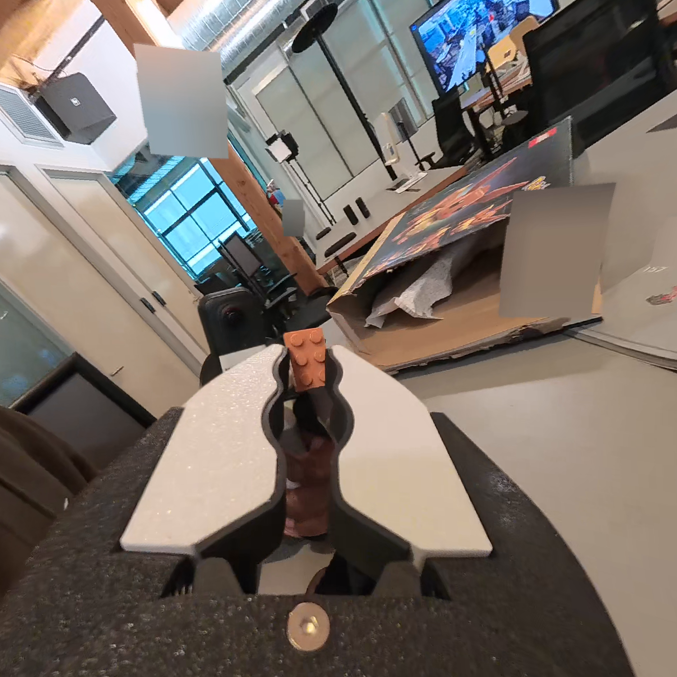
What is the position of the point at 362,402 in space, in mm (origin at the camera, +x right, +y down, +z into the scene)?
(6, 18, 98)

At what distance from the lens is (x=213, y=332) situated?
276 mm

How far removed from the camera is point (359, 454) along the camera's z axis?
81mm

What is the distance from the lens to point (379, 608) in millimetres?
49

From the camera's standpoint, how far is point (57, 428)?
542mm

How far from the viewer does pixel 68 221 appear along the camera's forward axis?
2.70 m

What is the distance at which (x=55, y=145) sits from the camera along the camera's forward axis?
10.449 feet

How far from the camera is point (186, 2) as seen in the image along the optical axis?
3.70m

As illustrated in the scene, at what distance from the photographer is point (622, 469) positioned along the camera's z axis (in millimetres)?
190

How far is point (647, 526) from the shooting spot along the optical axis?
164 mm

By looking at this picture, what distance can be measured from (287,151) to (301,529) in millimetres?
5481

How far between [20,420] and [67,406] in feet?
0.98

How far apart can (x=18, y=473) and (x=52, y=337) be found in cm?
226.5

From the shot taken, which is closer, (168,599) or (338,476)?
(168,599)

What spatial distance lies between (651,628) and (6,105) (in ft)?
14.13

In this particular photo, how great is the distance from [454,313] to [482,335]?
72 mm

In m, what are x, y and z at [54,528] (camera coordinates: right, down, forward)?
(-0.052, 0.035, 0.059)

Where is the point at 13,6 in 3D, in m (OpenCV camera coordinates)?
(-2.004, -2.008, 2.274)

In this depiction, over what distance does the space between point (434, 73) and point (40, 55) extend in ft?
15.26
